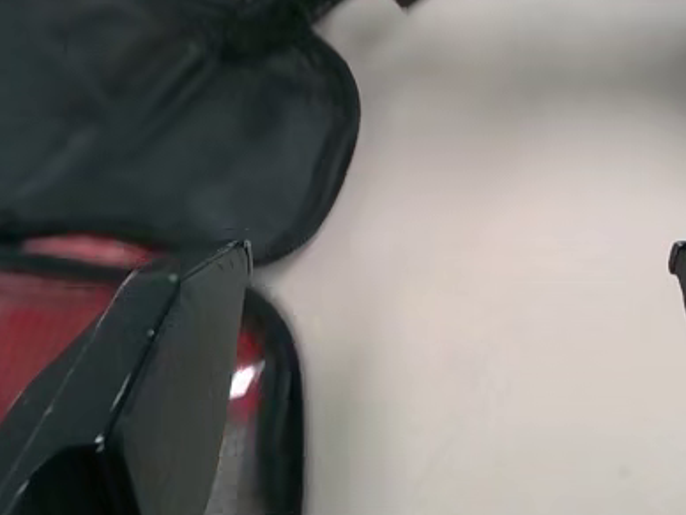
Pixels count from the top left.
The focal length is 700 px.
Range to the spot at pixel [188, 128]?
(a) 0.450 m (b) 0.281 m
(b)

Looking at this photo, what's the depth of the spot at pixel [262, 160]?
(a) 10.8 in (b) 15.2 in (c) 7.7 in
(a)

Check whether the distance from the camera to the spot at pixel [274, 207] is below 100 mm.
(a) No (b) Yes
(a)

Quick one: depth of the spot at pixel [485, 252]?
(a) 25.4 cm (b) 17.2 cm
(a)

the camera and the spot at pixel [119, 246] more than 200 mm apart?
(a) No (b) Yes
(b)

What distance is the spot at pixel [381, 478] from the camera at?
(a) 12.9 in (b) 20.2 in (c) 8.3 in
(c)

